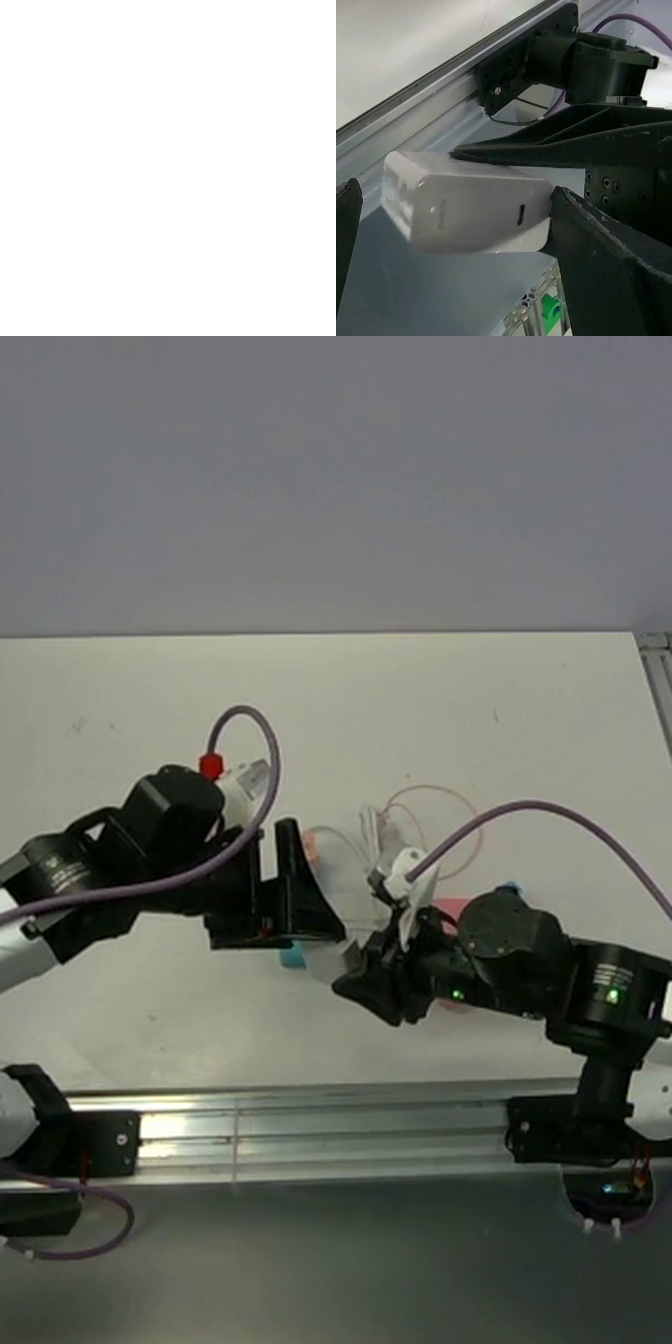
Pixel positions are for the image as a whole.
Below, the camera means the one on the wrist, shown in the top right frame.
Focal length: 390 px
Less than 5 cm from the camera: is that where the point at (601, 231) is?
No.
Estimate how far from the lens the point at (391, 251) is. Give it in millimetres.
446 mm.
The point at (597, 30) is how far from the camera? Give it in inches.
23.8 in.
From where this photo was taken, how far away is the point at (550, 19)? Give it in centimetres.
49.7 cm.
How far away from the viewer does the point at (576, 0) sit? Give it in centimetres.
53.8 cm.
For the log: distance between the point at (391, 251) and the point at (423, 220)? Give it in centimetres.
34.2 cm.
